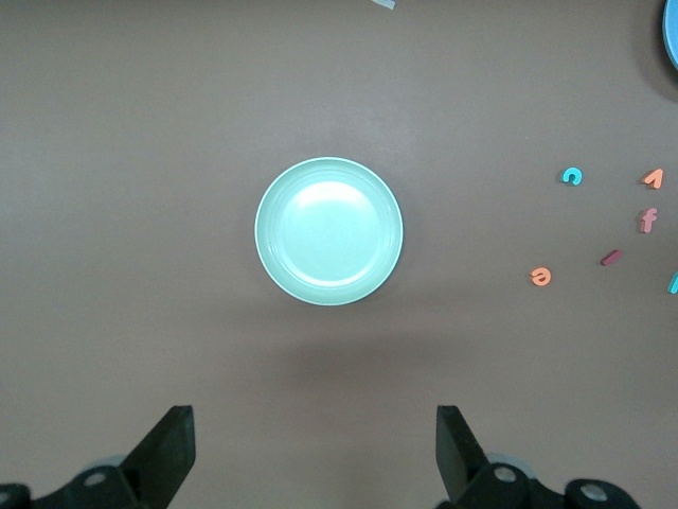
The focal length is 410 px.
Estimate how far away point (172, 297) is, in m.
0.59
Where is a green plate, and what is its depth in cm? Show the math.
Location: (328, 230)
Opposite edges: (254, 231), (403, 231)
Apparent size = 403 - 254 = 149 px
Physical size: about 19.8 cm
Depth = focal length * physical size / apparent size = 410 * 19.8 / 149 = 54.5 cm
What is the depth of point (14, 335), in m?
0.60
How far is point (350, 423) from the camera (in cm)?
60.5
